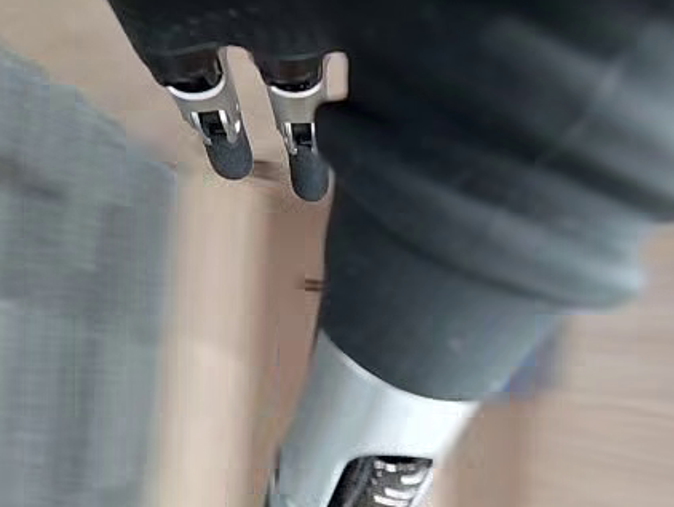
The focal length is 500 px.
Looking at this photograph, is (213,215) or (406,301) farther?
(213,215)

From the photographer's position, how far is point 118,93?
65.1cm

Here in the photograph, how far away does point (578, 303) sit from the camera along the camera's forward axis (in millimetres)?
68

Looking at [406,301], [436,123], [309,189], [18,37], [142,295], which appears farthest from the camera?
[142,295]

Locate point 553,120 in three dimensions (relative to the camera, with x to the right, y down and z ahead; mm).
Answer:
(21, -13, 52)

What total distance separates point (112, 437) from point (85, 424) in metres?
0.04

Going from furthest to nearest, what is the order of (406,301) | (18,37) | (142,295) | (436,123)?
1. (142,295)
2. (18,37)
3. (406,301)
4. (436,123)

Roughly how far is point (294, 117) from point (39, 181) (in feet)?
2.11

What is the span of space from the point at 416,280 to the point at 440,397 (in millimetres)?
25

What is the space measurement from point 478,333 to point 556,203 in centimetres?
2.9

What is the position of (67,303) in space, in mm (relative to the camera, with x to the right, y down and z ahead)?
(-364, 68, 677)

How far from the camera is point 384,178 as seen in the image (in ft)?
0.22

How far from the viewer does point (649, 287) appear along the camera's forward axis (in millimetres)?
643

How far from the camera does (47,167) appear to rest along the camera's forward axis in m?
0.68

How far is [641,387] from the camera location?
0.63 m

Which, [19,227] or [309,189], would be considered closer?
[309,189]

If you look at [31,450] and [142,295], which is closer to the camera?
[31,450]

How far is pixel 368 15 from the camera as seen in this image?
0.06 m

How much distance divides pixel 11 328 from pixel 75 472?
213 mm

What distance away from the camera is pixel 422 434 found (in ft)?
0.31

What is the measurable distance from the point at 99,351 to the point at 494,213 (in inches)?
29.42

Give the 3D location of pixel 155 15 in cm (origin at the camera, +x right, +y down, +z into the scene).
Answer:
(-3.4, -4.4, 10.0)

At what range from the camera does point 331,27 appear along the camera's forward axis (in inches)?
2.70
